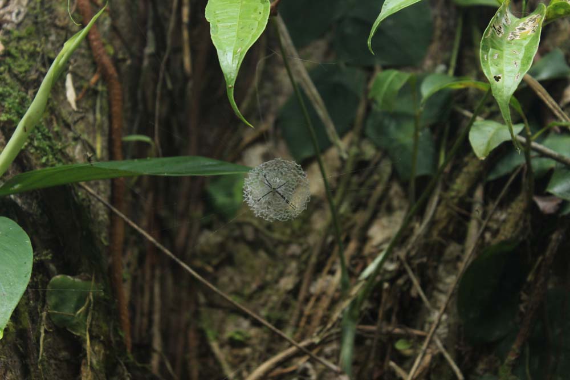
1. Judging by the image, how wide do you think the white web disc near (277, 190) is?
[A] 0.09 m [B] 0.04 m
[B] 0.04 m
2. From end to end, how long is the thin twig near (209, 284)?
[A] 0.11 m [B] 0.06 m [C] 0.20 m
[C] 0.20 m
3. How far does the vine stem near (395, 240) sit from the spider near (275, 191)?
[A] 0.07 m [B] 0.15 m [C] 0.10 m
[C] 0.10 m
